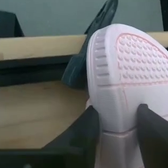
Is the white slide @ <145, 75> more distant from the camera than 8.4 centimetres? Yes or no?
Yes.

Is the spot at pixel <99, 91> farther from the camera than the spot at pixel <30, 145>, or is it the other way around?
The spot at pixel <30, 145>.

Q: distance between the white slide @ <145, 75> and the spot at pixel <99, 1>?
104.8 centimetres.

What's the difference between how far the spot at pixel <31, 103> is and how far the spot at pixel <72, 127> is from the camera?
6.6 centimetres.

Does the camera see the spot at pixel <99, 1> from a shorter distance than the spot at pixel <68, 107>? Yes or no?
No.

